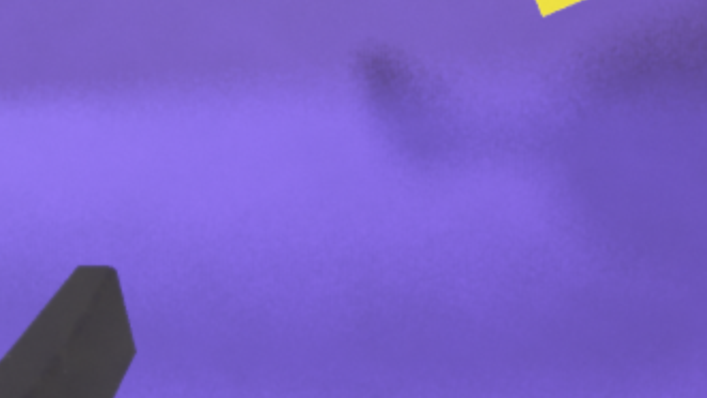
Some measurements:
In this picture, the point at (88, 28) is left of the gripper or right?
Left.
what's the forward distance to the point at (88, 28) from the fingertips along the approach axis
About 142 mm.
